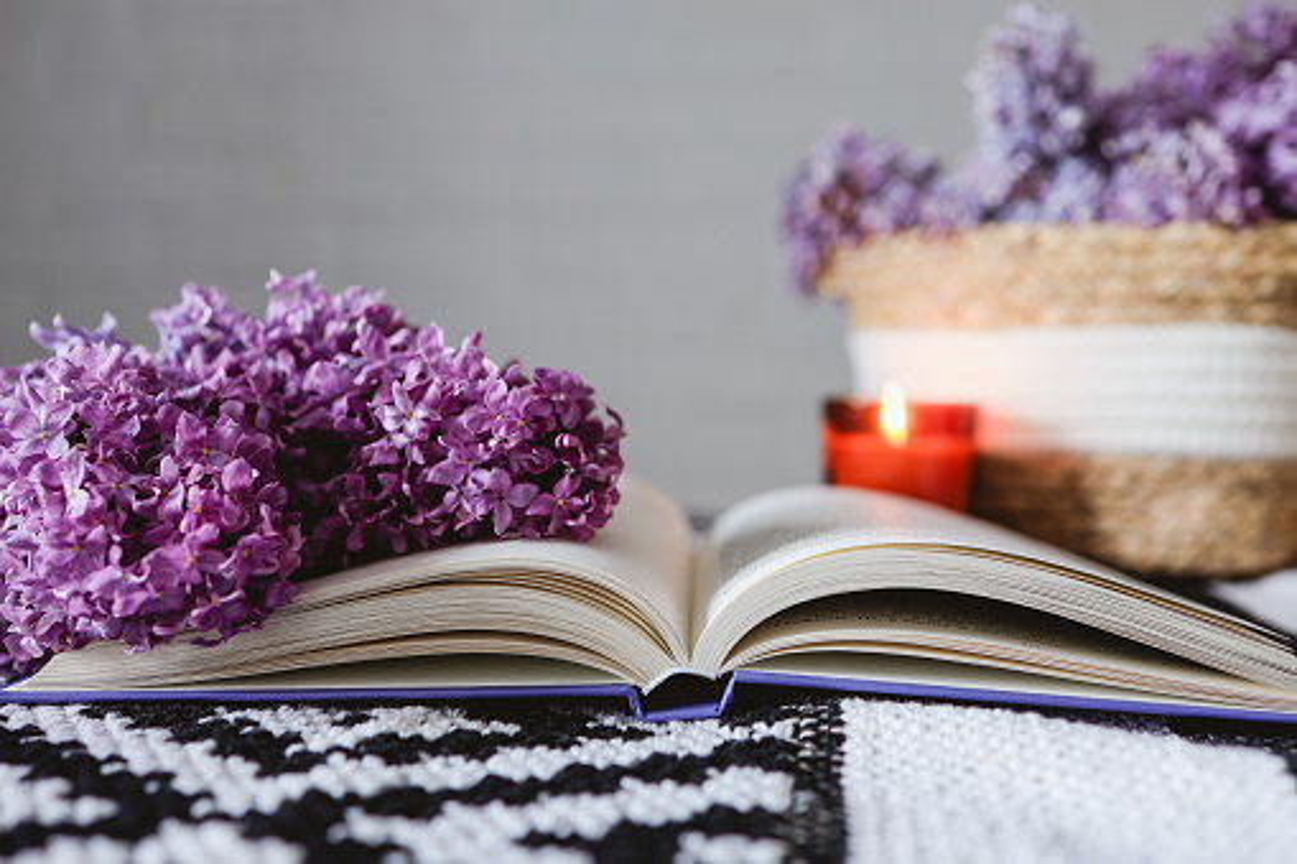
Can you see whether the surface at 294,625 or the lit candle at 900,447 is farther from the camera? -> the lit candle at 900,447
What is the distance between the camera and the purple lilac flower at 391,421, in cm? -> 39.6 centimeters
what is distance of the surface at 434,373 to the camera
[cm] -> 40.1 centimeters
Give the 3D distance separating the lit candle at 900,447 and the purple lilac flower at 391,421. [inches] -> 9.3 inches
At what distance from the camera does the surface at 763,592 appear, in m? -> 0.383 meters
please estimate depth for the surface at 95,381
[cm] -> 37.0 centimeters
